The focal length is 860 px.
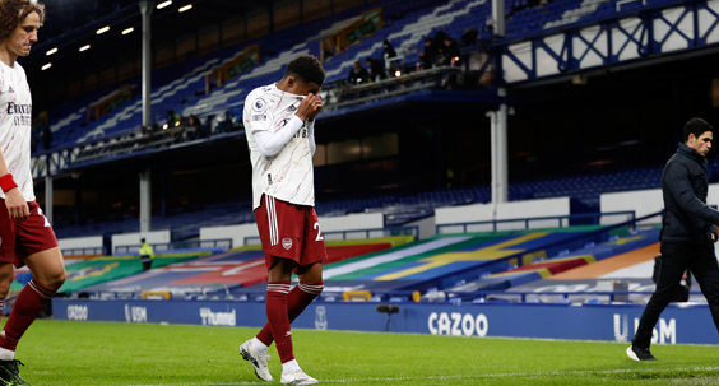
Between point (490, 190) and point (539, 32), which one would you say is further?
point (490, 190)

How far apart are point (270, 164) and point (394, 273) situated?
13.4 m

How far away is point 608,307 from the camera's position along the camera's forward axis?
11.1 metres

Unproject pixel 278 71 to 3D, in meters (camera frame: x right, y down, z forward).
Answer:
(-3.35, -5.01, 35.50)

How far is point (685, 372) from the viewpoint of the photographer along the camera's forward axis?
5.33 m

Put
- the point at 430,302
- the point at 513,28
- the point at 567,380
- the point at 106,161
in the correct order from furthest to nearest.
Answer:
the point at 106,161 → the point at 513,28 → the point at 430,302 → the point at 567,380

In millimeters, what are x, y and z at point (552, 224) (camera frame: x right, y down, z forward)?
(4642, 766, 20752)

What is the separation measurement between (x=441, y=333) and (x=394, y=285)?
353cm

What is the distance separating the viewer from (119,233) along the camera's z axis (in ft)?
128

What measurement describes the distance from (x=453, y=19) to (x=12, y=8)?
84.4 feet

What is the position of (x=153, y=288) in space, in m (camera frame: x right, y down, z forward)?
(-5.41, 2.51, 22.53)

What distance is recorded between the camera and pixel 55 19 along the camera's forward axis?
123 feet

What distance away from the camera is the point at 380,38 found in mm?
32536

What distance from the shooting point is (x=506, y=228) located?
21.8 meters

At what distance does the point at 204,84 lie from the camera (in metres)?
40.0

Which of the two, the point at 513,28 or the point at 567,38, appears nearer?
the point at 567,38

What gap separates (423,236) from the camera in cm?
2449

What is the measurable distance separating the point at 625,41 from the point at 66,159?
1000 inches

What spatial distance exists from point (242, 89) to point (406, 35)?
330 inches

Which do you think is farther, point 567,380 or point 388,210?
point 388,210

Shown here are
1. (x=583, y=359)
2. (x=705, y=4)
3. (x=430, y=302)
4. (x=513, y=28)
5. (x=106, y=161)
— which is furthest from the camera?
(x=106, y=161)

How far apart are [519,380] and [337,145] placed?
103ft

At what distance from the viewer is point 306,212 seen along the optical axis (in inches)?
202
